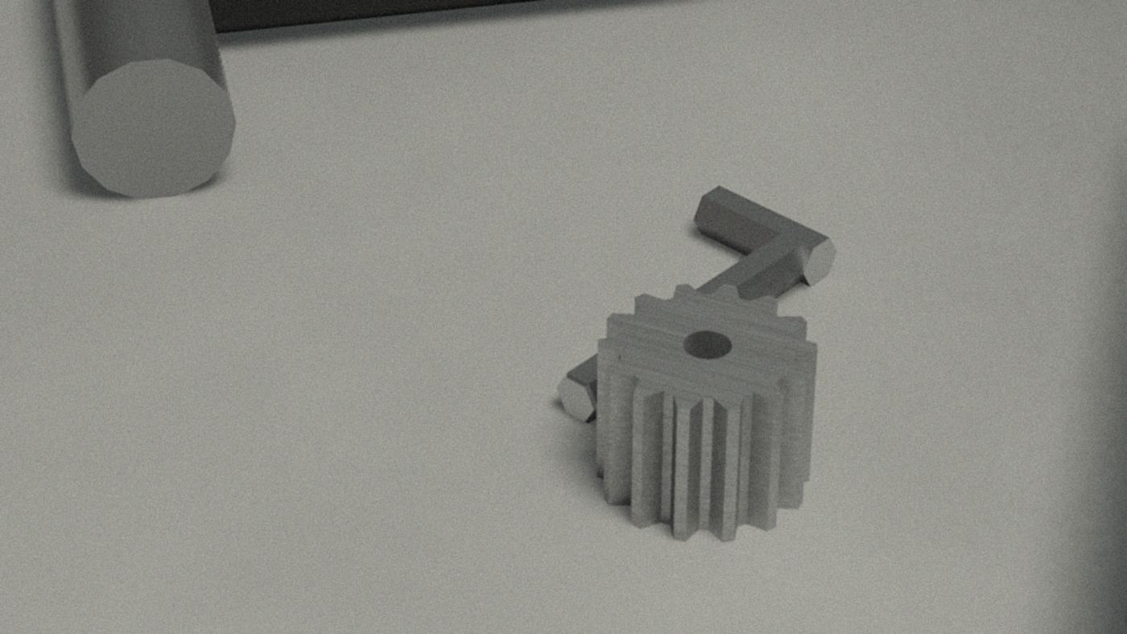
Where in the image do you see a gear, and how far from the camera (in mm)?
(705, 411), 396 mm

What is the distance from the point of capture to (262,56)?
0.518 meters

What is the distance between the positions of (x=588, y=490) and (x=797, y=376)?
0.123 feet

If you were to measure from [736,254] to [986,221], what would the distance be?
43 mm

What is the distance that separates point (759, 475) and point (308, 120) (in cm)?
13.3

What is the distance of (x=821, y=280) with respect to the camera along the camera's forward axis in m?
0.459

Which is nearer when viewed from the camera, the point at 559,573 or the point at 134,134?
the point at 559,573

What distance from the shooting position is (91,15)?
0.481 m

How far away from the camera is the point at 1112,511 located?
1.350 feet

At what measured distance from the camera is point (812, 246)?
0.454 metres

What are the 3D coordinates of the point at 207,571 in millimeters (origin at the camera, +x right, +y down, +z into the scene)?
(-50, 36, 400)

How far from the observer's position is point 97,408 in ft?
1.416

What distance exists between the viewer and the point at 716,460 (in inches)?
15.73

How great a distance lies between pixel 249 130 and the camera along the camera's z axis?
0.497m

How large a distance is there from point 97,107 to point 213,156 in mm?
22

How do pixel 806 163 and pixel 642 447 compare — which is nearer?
pixel 642 447

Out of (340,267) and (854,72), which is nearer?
(340,267)

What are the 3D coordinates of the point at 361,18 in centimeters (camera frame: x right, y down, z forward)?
(-3.7, -5.4, 52.1)
